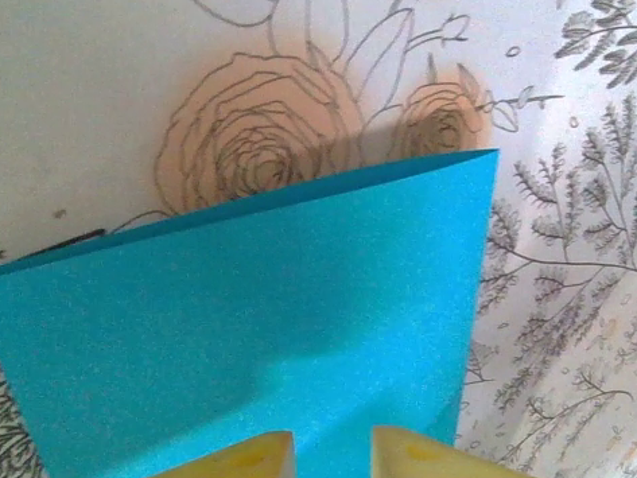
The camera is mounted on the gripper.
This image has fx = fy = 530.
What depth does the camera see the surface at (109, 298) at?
78mm
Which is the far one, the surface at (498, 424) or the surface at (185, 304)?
The surface at (498, 424)
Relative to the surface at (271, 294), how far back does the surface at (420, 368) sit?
34mm
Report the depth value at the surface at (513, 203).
138mm
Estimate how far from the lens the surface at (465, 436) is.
164mm
